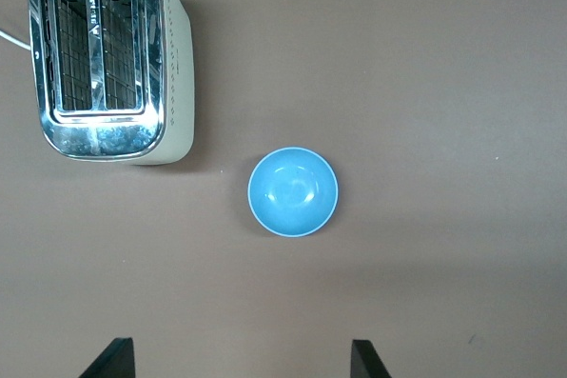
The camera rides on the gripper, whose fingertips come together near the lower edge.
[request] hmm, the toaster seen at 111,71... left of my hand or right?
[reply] left
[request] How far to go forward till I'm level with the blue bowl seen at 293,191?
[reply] 440 millimeters
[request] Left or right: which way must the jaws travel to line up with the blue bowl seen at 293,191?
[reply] right
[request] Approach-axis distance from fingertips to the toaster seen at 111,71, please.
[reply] 298 millimeters
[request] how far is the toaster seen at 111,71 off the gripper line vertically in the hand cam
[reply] up: 218 millimeters
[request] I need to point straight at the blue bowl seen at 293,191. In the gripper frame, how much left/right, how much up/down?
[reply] right: 54 millimeters, up: 73 millimeters
